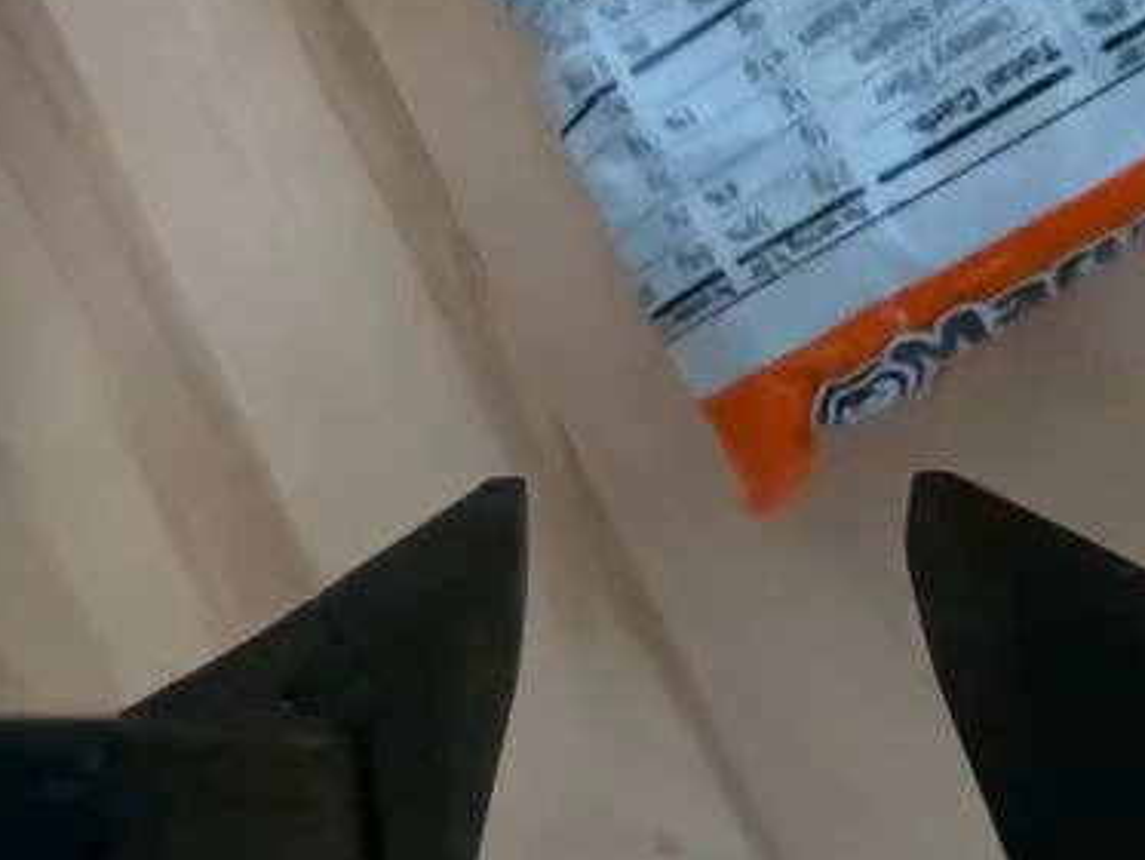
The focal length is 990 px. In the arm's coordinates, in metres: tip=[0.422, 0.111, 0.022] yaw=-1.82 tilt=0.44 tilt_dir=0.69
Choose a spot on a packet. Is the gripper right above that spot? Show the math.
Packet: at (943, 19)
Spot straight below the gripper: (753, 472)
Gap right in the image ≈ 0.024 m
Gap up in the image ≈ 0.049 m
Image right, in the arm's axes = (cos(yaw), sin(yaw)) = (cos(-1.82), sin(-1.82)) = (-0.247, -0.969)
Image up, in the arm's axes = (-sin(yaw), cos(yaw)) = (0.969, -0.247)
Move = gap right × image right + gap up × image up = 0.024 × (-0.247, -0.969) + 0.049 × (0.969, -0.247) = (0.042, -0.035) m
Goal = tip + move = (0.422, 0.111) + (0.042, -0.035) = (0.464, 0.076) m
Distance to move = √(0.042² + (-0.035)²) = 0.055 m
Lined up (within 0.02 m)? 0.055 ≥ 0.02, so no
